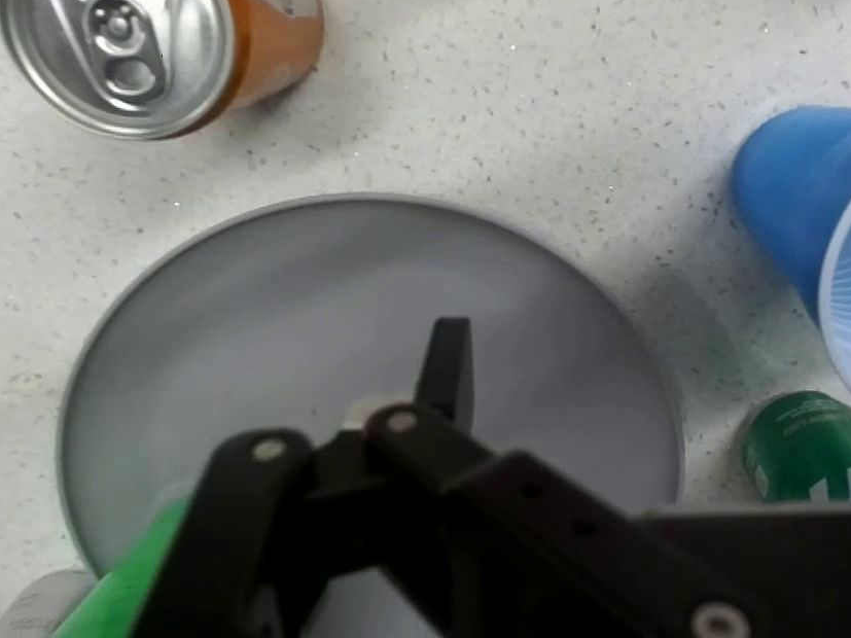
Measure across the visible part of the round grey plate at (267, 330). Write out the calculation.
Physical size ≈ 23.7 cm
Opposite edges: (63, 401), (639, 337)
Apparent size = sqrt((639 - 63)^2 + (401 - 337)^2) = 580 px
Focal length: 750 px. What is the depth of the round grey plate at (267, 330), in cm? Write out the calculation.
Depth = focal length * physical size / apparent size = 750 * 23.7 / 580 = 30.6 cm
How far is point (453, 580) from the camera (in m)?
0.100
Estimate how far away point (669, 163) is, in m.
0.301
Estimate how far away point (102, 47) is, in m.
0.178
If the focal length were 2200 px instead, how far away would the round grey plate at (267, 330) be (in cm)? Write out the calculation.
Depth = focal length * physical size / apparent size = 2200 * 23.7 / 580 = 89.9 cm
